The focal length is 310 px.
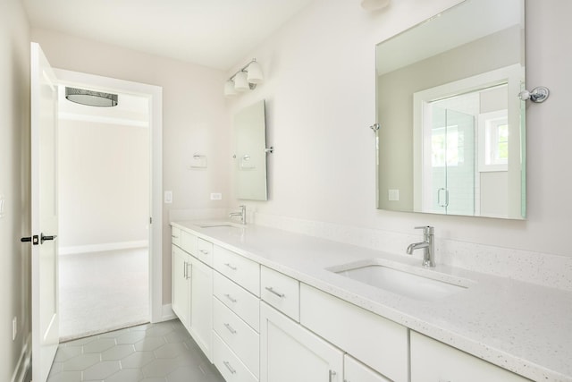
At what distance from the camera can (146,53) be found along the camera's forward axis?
2.91 meters

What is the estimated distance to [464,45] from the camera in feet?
4.21

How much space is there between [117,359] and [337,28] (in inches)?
106

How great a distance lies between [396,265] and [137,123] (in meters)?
6.03

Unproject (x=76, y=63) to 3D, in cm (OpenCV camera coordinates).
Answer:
(-173, -105, 259)

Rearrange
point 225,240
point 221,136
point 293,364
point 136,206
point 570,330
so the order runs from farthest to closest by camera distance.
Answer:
point 136,206 > point 221,136 > point 225,240 > point 293,364 > point 570,330

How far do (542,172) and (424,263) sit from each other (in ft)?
1.74

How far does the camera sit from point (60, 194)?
211 inches

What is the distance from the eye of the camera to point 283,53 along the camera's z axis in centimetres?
243

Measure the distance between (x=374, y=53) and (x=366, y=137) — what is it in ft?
1.47

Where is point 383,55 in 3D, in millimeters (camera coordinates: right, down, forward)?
(506, -703, 1625)

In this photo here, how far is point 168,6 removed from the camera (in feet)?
7.17

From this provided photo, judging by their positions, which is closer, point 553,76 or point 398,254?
point 553,76

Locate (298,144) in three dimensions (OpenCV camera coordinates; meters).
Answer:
(0.09, -0.34, 2.27)

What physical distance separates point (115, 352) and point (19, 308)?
71 cm

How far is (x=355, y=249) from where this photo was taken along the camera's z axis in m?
1.68

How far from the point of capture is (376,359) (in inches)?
35.9

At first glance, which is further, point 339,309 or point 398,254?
point 398,254

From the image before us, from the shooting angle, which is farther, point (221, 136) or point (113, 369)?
point (221, 136)

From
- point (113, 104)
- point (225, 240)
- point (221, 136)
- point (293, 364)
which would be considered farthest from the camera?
point (113, 104)

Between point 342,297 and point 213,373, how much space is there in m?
1.54

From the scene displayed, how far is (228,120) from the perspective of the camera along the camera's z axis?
3336 millimetres

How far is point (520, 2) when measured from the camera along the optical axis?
1112mm
